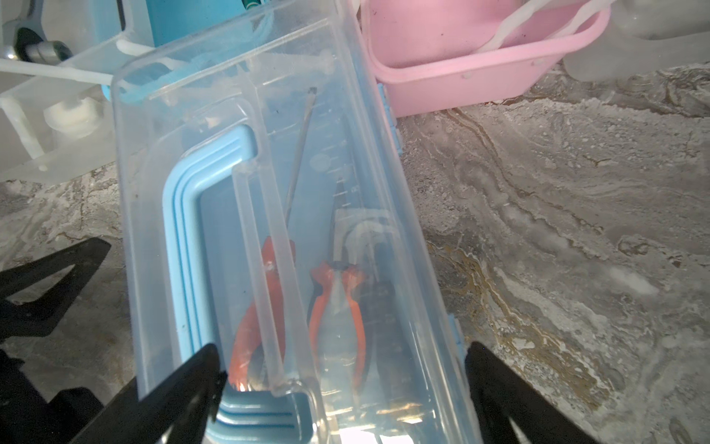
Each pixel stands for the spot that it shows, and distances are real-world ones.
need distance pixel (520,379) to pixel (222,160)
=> 14.4 cm
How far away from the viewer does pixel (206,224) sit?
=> 13.1 cm
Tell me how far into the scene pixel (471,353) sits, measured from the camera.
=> 9.2 cm
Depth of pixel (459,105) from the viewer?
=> 22.5 cm
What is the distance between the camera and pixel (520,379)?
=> 7.4 cm
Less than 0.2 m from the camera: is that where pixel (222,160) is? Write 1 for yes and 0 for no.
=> 1
